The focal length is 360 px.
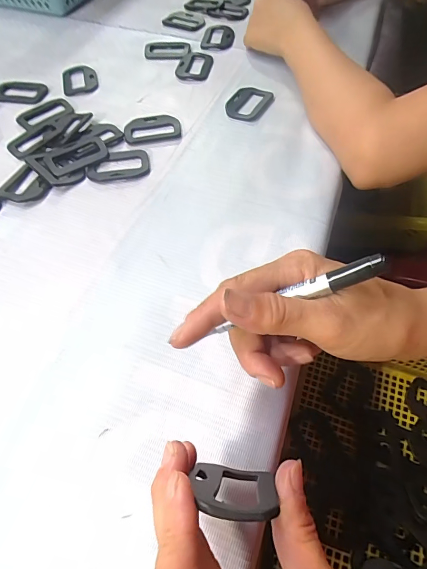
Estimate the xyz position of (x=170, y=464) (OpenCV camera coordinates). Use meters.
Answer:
(-0.019, 0.079, 0.157)

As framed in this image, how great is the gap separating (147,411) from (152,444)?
0.067ft

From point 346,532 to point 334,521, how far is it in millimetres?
13

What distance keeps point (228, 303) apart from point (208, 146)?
264mm

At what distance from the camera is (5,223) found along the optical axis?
323 mm

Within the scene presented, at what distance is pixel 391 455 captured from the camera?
0.365 metres

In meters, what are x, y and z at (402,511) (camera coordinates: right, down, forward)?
(0.177, 0.213, 0.334)

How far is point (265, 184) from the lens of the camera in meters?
0.339

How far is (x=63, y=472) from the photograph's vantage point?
0.210 metres

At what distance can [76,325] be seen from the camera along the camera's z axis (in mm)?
267

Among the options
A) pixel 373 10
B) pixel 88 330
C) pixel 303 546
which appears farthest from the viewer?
pixel 373 10

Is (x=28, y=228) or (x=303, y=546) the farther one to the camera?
(x=28, y=228)

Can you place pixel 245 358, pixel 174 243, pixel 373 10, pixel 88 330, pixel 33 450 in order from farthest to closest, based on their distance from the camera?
pixel 373 10
pixel 174 243
pixel 88 330
pixel 33 450
pixel 245 358

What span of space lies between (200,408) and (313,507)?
209 mm

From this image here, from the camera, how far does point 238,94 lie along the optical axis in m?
0.418

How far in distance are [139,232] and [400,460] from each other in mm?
343

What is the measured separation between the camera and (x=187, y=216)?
325mm

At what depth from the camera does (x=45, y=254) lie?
305mm

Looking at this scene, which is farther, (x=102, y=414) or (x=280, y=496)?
(x=102, y=414)

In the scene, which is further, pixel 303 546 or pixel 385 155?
pixel 385 155

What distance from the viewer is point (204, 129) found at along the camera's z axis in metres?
0.390

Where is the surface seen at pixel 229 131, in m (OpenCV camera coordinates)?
(0.018, -0.168, 0.390)

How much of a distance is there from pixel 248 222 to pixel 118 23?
0.440 metres
